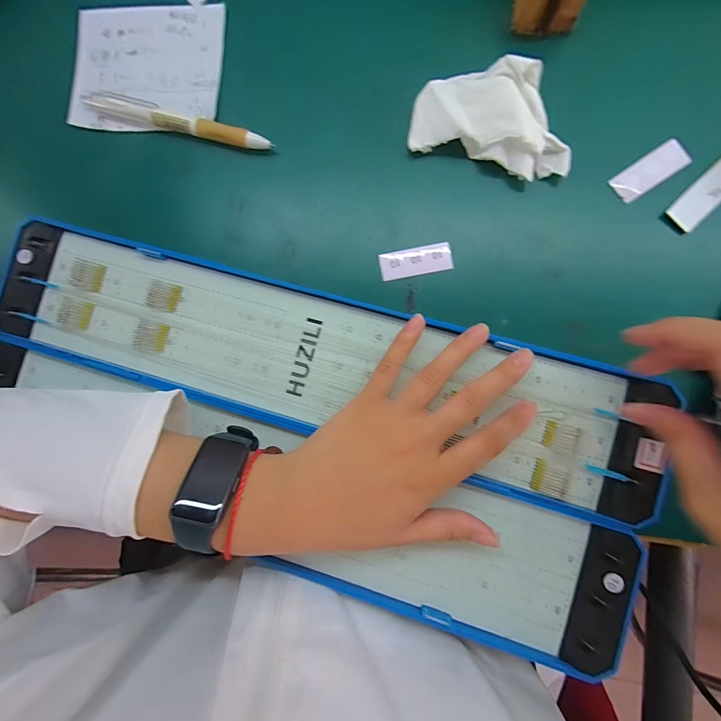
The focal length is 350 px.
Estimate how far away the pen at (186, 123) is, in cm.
24.7
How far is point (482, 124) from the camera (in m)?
0.213
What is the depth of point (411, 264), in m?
0.231
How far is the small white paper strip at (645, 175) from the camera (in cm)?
22.0
